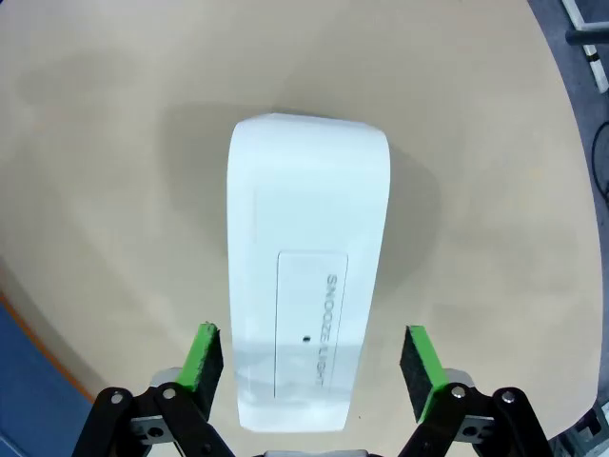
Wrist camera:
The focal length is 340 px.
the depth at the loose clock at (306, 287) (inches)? Close to 4.0 in.
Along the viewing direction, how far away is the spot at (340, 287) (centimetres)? The camera is 10.1 cm from the spot at (340, 287).
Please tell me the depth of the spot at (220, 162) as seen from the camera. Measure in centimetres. I'd estimate 16.1 cm.
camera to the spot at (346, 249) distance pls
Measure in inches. The depth is 3.8 in.
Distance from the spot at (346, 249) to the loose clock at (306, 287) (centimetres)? It's about 1.6 cm.
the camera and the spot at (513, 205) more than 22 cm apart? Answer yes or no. No
